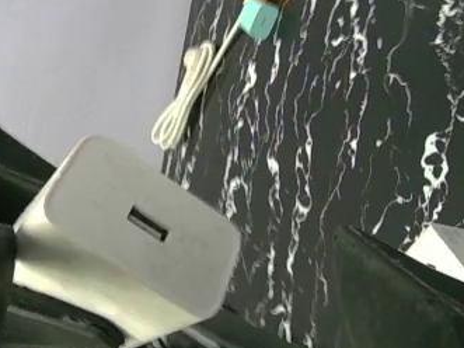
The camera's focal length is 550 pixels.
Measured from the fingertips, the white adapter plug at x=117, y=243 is 2.0 centimetres away.
